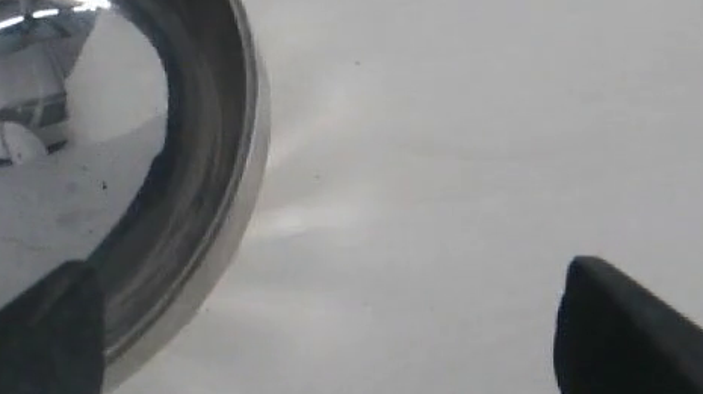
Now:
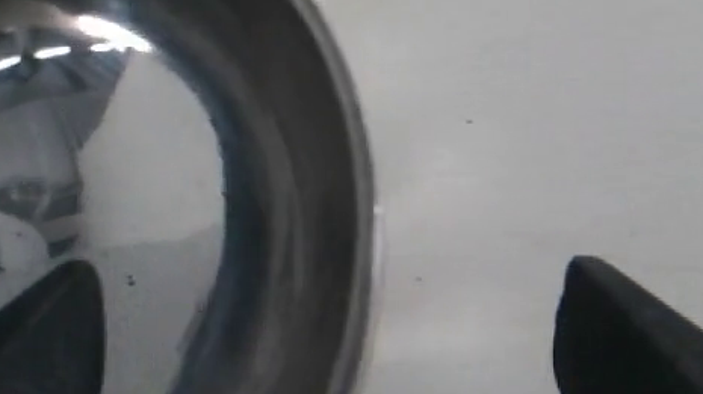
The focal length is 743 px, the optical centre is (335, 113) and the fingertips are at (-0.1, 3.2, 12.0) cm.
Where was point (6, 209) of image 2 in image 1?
[14, 120]
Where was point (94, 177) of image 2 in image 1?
[76, 98]
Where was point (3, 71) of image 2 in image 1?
[11, 27]
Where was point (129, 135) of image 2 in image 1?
[101, 68]
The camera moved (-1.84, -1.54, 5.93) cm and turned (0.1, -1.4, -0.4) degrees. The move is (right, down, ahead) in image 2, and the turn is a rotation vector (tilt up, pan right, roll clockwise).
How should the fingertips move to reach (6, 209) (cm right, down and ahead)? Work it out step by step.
Same point in image 1: (14, 120)
Lens distortion: small
Corrected for the turn = (14, 120) rotated by (-0.1, 1.4, 0.4) degrees = (35, 119)
Disparity in y = 119 - 209 = -90 px
Pixels from centre = 119 - 113 = 6 px
Depth = (focal length * move down - pixels from centre * move ahead) / disparity = (743 * (-1.54) - 6 * 5.93) / (-90) = (-1144.22 - 35.58) / (-90) = -1179.8 / (-90) = 13.1 cm
Right of the camera = (x - centre x) * depth / focal length = (6 - 335) * 13.1 / 743 = -5.8 cm
Down from the camera = (y - centre y) * depth / focal length = (209 - 113) * 13.1 / 743 = 1.7 cm
Offset = (right, down, depth) - fingertips = (-5.8, 1.7, 13.1) - (-0.1, 3.2, 12.0) = (-5.7, -1.5, 1.1) cm
Between the fingers? no
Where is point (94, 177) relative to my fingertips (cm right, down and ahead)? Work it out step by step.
Same point in image 1: (76, 98)
Lens distortion: small
Corrected for the turn = (76, 98) rotated by (-0.1, 1.4, 0.4) degrees = (96, 98)
Disparity in y = 98 - 177 = -79 px
Pixels from centre = 98 - 113 = -15 px
Depth = (focal length * move down - pixels from centre * move ahead) / disparity = (743 * (-1.54) - (-15) * 5.93) / (-79) = (-1144.22 - (-88.95)) / (-79) = -1055.27 / (-79) = 13.4 cm
Right of the camera = (x - centre x) * depth / focal length = (94 - 335) * 13.4 / 743 = -4.3 cm
Down from the camera = (y - centre y) * depth / focal length = (177 - 113) * 13.4 / 743 = 1.2 cm
Offset = (right, down, depth) - fingertips = (-4.3, 1.2, 13.4) - (-0.1, 3.2, 12.0) = (-4.2, -2.0, 1.4) cm
Between the fingers? no
